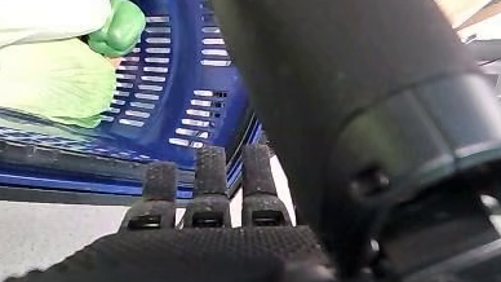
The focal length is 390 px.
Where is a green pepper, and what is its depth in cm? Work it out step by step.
Location: (116, 25)
Endpoints: (103, 56), (132, 2)
Apparent span = √((132 - 103)² + (56 - 2)²) = 61 px
True span ≈ 8.3 cm
Distance from the camera = focal length · true span / apparent span = 390 · 8.3 / 61 = 53.1 cm
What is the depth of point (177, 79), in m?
0.537
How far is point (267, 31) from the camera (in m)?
0.070
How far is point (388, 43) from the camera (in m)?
0.060
